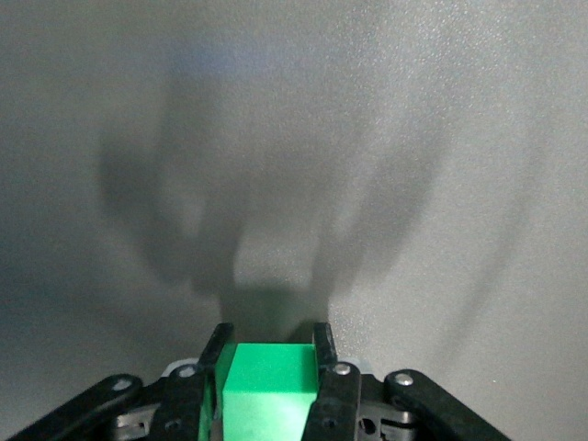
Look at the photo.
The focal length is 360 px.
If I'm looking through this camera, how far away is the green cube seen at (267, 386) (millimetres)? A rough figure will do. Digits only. 122
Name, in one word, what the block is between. Fingers
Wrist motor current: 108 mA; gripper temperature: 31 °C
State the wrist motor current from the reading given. The wrist motor current is 108 mA.
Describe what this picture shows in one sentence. A black robot gripper holds a bright green block in front of a plain grey surface with the gripper's shadow cast on it.
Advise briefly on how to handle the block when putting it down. Lower it gently, then open the fingers.
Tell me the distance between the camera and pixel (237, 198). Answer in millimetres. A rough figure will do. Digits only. 156
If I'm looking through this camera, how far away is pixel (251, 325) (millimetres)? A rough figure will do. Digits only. 173
